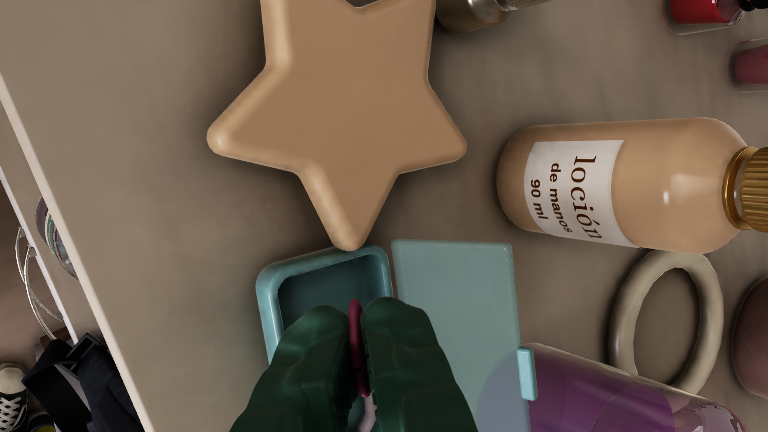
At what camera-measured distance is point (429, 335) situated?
0.500 ft

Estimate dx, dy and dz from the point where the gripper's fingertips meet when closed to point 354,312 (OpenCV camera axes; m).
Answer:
(-0.001, -0.011, -0.007)

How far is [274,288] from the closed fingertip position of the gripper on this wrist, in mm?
33

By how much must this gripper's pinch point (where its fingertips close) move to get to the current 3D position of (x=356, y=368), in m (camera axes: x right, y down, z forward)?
(-0.001, 0.003, -0.007)

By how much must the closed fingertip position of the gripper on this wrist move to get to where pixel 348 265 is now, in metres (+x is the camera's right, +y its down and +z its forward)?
(-0.005, -0.019, 0.040)

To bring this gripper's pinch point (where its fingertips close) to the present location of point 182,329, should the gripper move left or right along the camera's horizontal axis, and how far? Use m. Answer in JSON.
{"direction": "left", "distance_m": 0.052}

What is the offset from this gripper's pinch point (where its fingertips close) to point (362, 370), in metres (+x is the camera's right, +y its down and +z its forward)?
(0.001, 0.004, -0.007)

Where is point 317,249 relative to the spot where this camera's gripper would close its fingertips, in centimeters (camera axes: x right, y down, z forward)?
(-1.5, -2.5, 3.7)

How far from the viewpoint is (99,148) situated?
0.555 ft

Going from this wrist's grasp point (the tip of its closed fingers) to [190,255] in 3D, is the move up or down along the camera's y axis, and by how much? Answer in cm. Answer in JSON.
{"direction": "up", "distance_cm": 2.4}

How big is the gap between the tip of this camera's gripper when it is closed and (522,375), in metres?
0.05

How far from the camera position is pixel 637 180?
0.19 metres

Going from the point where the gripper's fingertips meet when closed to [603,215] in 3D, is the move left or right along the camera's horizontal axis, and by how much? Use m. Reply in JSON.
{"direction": "right", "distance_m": 0.076}

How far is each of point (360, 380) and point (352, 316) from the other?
1.6 cm

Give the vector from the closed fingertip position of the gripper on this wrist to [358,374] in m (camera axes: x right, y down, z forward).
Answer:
(0.000, 0.004, -0.012)

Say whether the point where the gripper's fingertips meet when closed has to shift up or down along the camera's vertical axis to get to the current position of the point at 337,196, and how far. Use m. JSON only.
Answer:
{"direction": "up", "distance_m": 0.041}

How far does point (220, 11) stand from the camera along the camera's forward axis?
18.3 centimetres

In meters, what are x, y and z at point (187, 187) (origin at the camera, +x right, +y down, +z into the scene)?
(-0.056, -0.008, 0.182)
